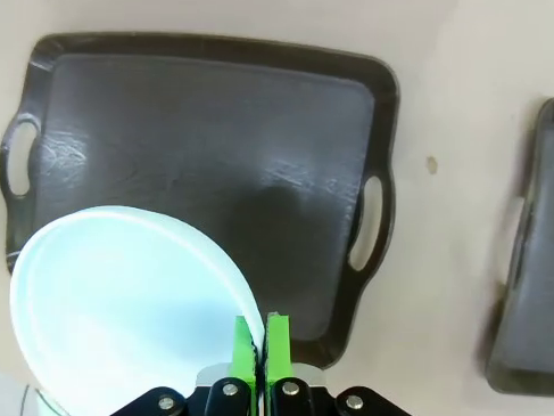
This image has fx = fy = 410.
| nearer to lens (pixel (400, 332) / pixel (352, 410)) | pixel (352, 410) |
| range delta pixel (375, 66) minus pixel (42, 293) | 0.192 m |
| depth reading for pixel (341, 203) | 0.374 m |
